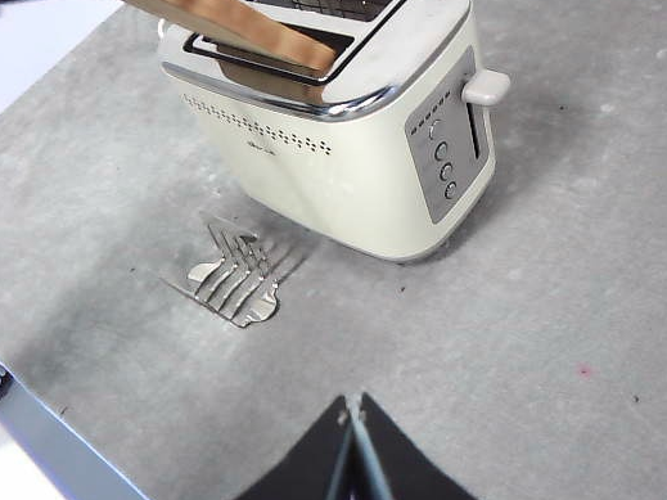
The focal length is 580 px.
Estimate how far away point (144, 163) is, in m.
0.70
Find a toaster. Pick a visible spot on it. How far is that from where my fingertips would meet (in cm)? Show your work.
Where the fingertips would meet: at (357, 436), depth ≈ 12.3 cm
Toaster: at (370, 151), depth ≈ 38.5 cm
Ahead = object depth − fingertip depth = 38.5 − 12.3 = 26.2 cm
Right of the fingertips ≈ 1.1 cm
Down from the fingertips ≈ -12.7 cm
Total distance = √(ahead² + right² + down²) = √(26.2² + 1.1² + (-12.7)²) = 29.1 cm
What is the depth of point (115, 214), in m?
0.67
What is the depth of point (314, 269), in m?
0.53
